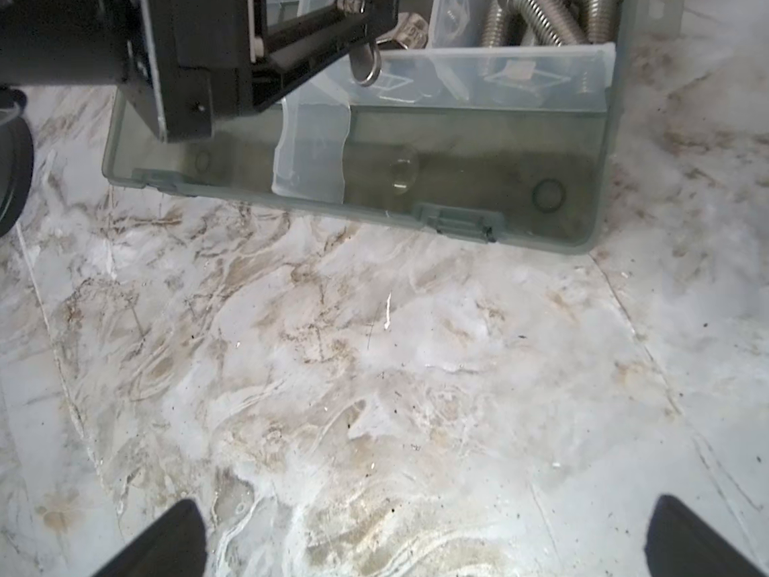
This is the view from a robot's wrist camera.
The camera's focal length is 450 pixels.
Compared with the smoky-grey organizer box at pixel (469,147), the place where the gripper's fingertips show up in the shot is lower.
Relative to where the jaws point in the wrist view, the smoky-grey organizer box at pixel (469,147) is 3.4 cm up.
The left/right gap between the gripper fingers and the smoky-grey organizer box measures 2.0 cm right.
